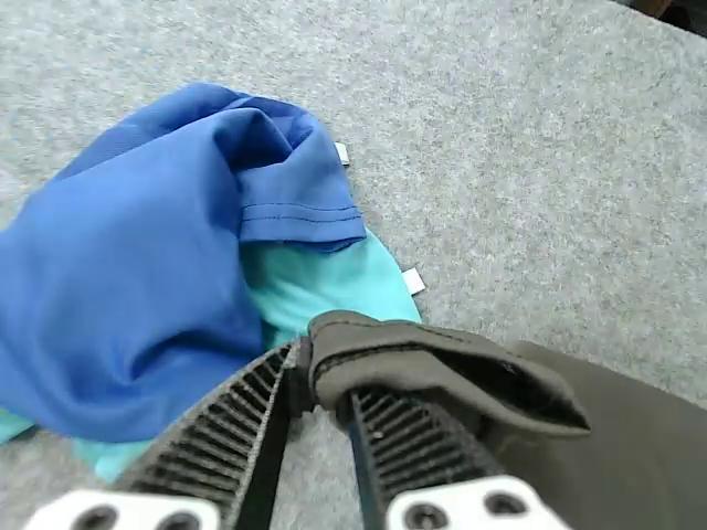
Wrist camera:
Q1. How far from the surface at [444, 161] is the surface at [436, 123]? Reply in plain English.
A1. It's about 2.7 cm.

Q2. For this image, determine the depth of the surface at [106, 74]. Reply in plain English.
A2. Roughly 32.7 cm from the viewpoint.

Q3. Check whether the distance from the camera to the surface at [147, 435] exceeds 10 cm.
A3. Yes

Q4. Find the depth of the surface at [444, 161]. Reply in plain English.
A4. Close to 30.9 cm.

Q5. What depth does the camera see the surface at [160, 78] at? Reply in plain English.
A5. Somewhere near 32.6 cm.

